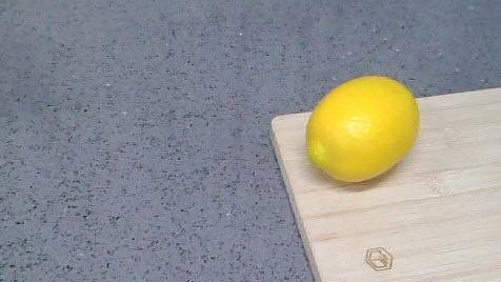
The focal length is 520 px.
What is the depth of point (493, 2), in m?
0.549
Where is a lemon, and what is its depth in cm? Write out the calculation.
Position in the image: (363, 126)
Endpoints: (322, 168), (405, 86)
Span in pixels = sqrt((405 - 322)**2 + (168 - 86)**2) = 117 px
True span ~ 7.7 cm
Distance = focal length * true span / span in pixels = 520 * 7.7 / 117 = 34.2 cm
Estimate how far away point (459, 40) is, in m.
0.506
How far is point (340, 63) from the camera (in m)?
0.481
